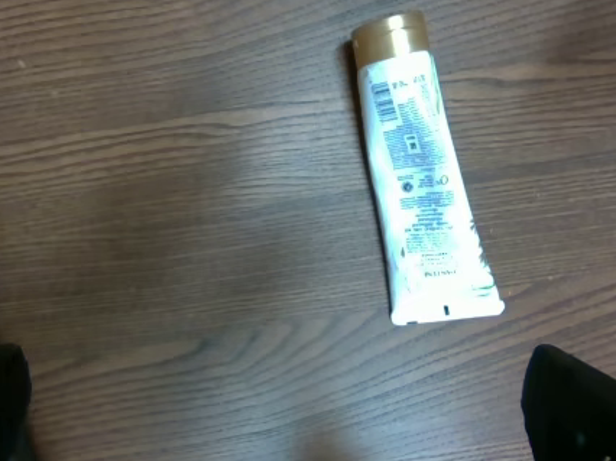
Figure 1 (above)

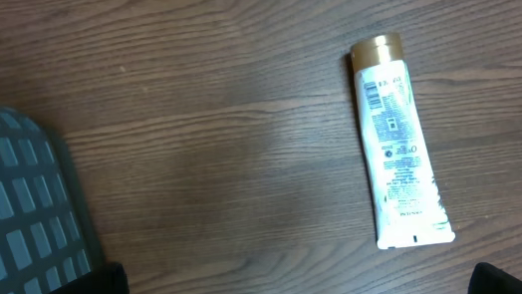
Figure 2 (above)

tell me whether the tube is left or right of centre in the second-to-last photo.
right
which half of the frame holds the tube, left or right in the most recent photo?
right
